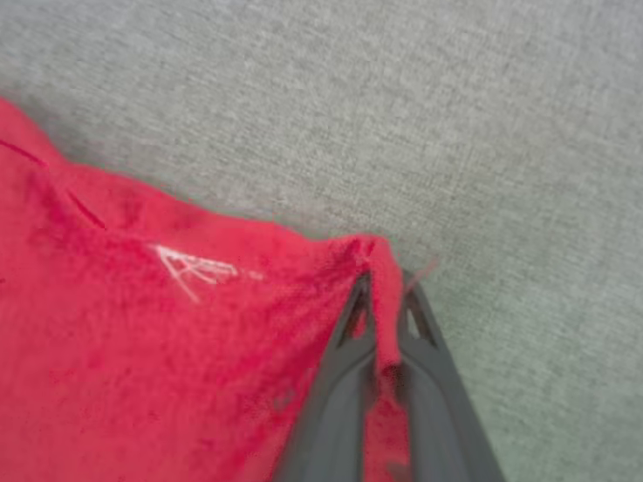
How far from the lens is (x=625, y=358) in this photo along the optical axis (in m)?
0.106

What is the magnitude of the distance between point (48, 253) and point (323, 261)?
0.221ft

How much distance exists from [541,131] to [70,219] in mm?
126

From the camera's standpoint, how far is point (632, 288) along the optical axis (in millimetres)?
108

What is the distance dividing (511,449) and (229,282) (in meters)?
0.086

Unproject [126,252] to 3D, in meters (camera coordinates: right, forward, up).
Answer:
(-0.047, 0.111, -0.003)

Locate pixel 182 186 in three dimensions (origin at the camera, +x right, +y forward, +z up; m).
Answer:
(-0.035, 0.115, 0.014)

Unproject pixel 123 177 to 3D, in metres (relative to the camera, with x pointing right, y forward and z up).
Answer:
(-0.048, 0.112, 0.016)

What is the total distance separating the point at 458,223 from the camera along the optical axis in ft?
0.365

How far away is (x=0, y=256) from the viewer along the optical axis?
0.113m

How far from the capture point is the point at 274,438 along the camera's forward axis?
0.345 feet

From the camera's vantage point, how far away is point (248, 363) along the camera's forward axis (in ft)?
0.352

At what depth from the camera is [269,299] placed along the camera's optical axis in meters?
0.108

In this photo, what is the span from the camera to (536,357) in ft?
0.351

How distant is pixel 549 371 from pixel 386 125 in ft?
0.264

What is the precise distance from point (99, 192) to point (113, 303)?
2.7 cm

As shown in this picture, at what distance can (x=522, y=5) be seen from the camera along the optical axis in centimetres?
11.9
